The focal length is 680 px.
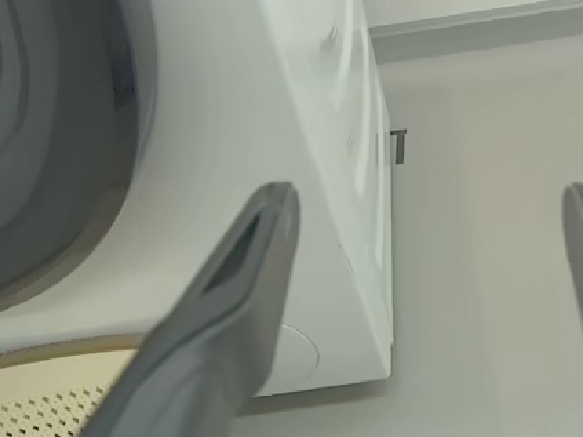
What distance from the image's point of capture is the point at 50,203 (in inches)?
18.34

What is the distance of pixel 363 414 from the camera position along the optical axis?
636mm

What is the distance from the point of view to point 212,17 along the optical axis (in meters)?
0.41

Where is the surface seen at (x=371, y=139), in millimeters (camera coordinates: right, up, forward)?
(90, 90, 750)

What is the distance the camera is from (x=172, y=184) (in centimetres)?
49.0

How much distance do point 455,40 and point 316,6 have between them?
68.5cm

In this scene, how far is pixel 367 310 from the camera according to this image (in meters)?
0.57

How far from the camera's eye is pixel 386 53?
3.831ft

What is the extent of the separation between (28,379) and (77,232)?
217mm

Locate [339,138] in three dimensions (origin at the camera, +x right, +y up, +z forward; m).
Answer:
(0.040, 0.068, 0.555)

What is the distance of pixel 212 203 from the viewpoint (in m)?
0.50

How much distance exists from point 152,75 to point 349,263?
0.21 m

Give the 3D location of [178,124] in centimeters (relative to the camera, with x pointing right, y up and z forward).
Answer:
(-7.3, 6.3, 45.8)

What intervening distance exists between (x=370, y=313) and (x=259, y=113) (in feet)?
0.71

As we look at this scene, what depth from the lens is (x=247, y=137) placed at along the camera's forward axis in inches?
18.11

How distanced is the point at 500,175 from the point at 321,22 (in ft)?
1.28

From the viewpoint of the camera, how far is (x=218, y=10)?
404 millimetres

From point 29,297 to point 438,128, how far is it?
2.064ft
